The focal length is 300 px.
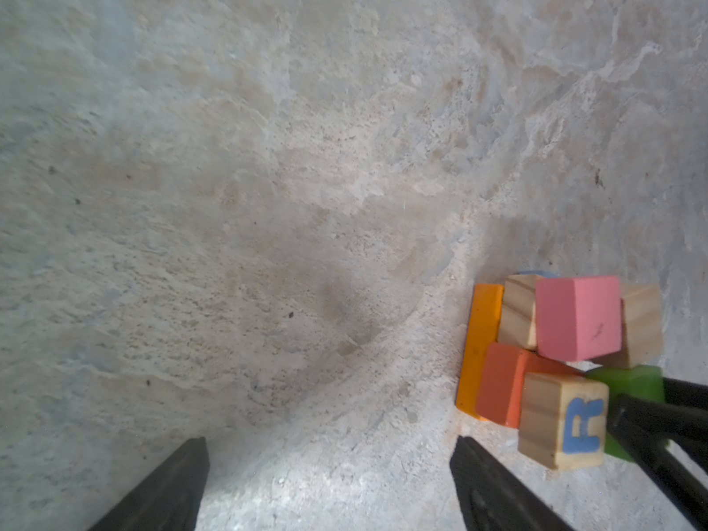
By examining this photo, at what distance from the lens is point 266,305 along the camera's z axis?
4.15 inches

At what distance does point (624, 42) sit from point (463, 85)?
16.1 cm

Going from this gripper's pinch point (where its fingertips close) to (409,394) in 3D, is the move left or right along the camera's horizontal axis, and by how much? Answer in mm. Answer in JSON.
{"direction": "right", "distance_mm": 33}

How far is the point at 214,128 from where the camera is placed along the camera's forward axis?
0.329 ft

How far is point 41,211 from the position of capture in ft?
0.254

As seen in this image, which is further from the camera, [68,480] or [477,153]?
[477,153]

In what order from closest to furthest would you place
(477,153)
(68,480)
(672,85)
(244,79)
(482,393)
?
(68,480) → (244,79) → (482,393) → (477,153) → (672,85)

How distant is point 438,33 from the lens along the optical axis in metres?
0.149

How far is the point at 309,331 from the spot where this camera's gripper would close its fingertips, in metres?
0.040

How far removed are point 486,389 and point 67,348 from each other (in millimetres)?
152

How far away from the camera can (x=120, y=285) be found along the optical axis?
0.085m

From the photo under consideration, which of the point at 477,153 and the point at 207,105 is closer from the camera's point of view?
the point at 207,105

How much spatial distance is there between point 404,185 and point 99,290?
0.389 ft

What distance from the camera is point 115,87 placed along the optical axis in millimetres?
88

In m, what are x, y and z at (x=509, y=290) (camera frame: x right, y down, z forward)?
(0.069, 0.011, 0.140)

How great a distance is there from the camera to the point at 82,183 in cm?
8.2

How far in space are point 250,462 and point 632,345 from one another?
0.160 meters

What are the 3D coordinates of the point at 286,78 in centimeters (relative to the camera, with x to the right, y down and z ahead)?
(-2.6, -6.5, 11.3)

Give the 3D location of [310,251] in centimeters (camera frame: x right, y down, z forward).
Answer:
(-1.8, -0.5, 11.5)

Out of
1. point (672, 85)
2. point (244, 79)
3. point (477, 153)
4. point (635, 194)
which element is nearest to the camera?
point (244, 79)

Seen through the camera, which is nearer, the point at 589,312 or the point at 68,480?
the point at 68,480

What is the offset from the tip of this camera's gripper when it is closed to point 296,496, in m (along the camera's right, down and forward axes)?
(-0.014, 0.026, 0.016)

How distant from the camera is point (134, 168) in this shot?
89 mm

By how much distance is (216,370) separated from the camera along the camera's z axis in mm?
96

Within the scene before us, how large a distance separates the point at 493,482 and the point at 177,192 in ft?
0.390

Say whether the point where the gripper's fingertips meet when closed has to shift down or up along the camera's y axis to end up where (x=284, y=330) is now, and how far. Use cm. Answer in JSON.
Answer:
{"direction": "up", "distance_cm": 3.3}

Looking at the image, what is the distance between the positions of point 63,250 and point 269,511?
0.105m
